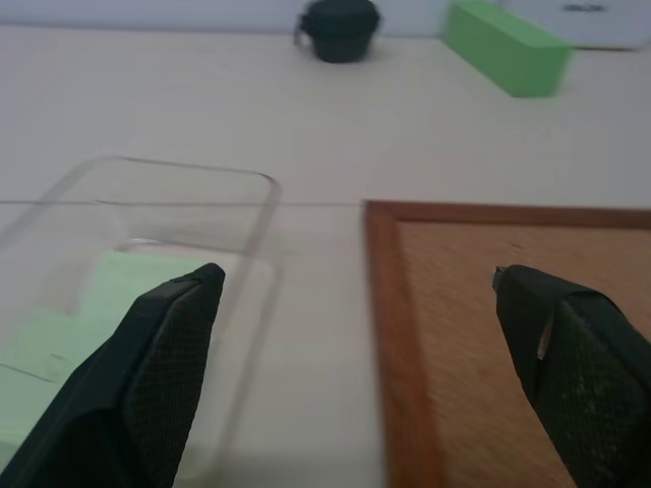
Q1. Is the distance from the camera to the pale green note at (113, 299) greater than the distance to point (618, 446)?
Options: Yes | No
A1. Yes

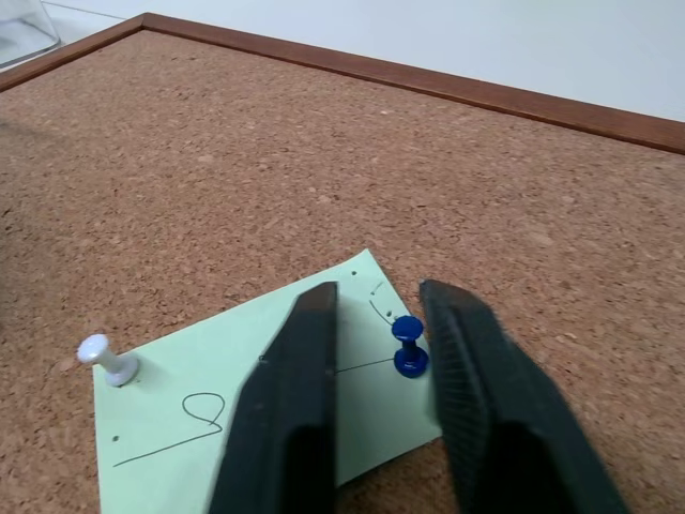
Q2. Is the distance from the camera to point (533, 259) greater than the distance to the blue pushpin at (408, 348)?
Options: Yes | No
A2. Yes

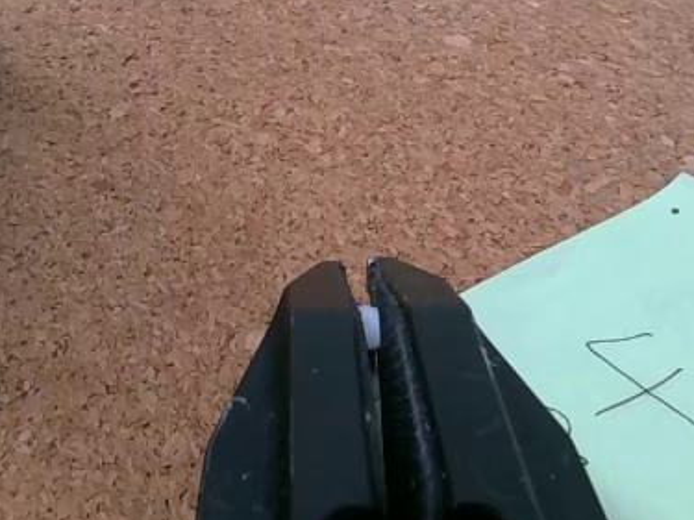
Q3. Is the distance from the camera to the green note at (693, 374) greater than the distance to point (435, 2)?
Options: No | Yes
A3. No

